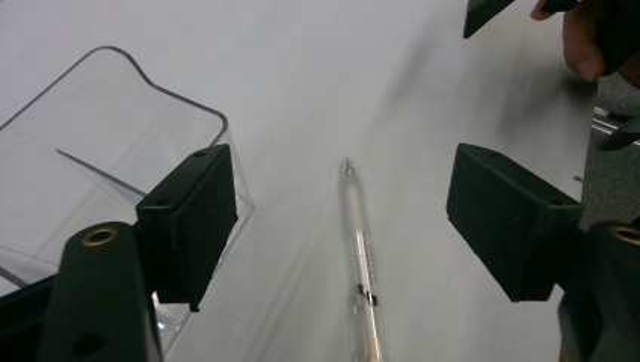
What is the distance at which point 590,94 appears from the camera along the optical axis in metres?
0.265

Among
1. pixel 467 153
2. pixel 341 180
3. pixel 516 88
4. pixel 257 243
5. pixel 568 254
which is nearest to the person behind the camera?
pixel 568 254

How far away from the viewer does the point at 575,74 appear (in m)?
0.273

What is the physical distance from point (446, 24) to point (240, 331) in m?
0.300

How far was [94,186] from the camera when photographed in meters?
0.218

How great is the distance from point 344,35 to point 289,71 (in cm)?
6.5

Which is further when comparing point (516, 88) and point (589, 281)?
point (516, 88)

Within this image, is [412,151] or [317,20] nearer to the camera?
[412,151]

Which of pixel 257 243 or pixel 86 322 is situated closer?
pixel 86 322

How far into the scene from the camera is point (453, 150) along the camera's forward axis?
23.9cm

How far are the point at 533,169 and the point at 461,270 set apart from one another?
97mm

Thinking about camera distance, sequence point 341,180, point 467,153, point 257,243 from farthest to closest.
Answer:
point 341,180 > point 257,243 > point 467,153

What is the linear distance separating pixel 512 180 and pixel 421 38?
245 millimetres

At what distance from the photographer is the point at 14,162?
224mm

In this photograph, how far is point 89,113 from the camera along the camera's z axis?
0.245 metres

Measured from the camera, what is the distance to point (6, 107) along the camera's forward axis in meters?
0.245

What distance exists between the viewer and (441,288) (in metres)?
0.194

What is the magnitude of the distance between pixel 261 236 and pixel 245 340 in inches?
2.34

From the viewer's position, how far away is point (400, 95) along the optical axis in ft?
0.855

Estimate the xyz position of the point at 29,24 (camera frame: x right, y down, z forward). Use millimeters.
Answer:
(-255, -137, 286)

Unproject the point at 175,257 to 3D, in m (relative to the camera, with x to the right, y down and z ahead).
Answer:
(-0.032, 0.017, 0.074)

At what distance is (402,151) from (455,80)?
3.38 inches

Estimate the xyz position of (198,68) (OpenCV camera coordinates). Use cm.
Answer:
(-10.0, -9.3, 27.0)
